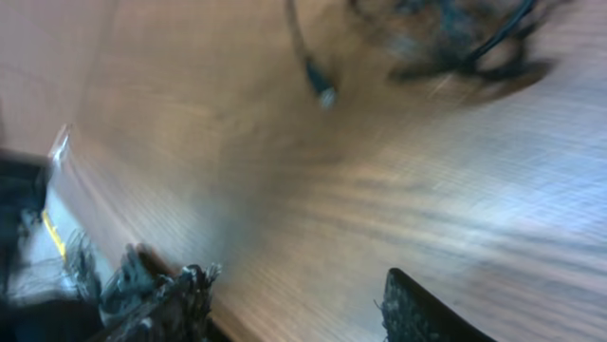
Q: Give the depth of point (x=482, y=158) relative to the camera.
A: 20.7 centimeters, roughly.
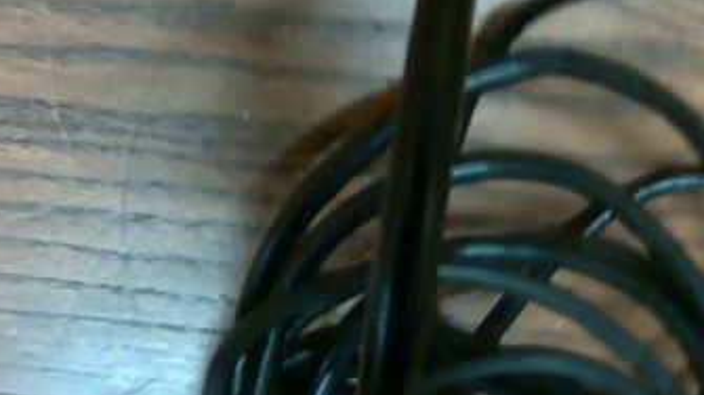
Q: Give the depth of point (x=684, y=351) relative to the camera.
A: 13.8 centimeters, roughly.
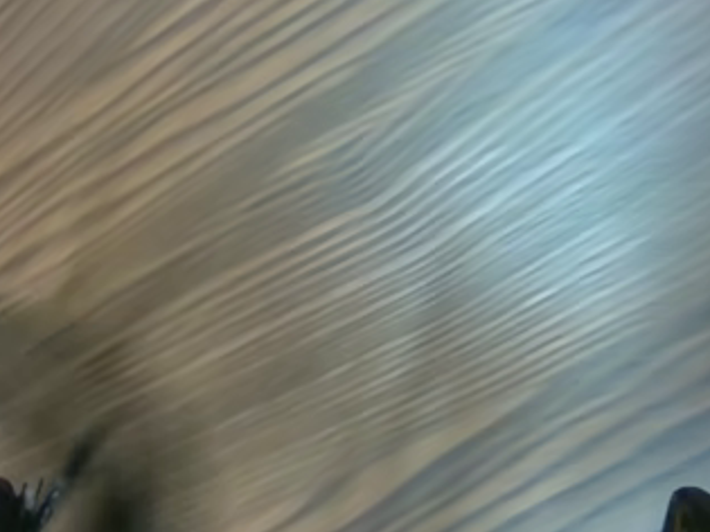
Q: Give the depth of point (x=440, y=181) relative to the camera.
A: 21.7 centimeters, roughly.
